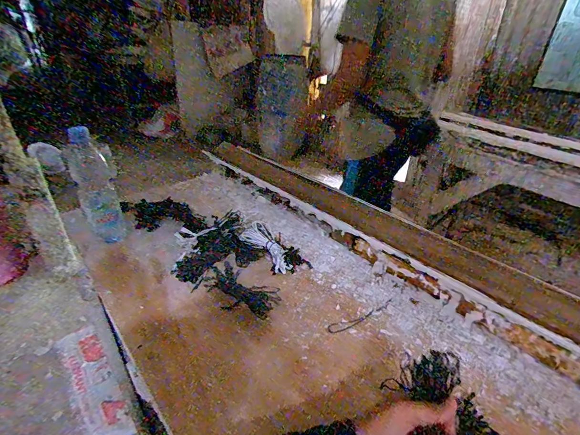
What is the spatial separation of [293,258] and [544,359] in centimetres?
42.3

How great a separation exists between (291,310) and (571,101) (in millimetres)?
2163

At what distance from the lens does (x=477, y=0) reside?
1.78m

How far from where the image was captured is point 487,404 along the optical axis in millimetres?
430

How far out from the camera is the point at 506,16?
6.098ft

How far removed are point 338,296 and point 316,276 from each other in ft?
0.21

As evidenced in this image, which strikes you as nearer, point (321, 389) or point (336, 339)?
point (321, 389)

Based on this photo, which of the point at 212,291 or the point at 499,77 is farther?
the point at 499,77

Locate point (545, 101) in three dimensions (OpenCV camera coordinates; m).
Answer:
(1.490, -0.678, 1.871)

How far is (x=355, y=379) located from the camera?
0.46 metres

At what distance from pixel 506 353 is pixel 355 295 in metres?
0.24

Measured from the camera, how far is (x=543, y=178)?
3.881 feet

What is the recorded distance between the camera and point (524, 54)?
6.171 feet

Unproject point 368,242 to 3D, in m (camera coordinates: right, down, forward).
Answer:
(0.164, 0.051, 0.666)

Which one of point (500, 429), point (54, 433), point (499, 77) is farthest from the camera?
point (499, 77)

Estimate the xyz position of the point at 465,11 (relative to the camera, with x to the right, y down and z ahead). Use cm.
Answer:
(102.3, -120.1, 187.1)

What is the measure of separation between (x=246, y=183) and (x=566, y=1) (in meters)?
2.02

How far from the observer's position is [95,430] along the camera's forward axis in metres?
1.06

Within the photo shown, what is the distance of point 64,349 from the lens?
4.385 ft

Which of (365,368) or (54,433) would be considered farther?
(54,433)

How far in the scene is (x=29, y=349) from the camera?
1305mm

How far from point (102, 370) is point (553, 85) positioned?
104.04 inches

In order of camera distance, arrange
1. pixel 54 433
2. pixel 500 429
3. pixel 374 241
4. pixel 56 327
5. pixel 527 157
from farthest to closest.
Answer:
pixel 56 327 → pixel 527 157 → pixel 54 433 → pixel 374 241 → pixel 500 429
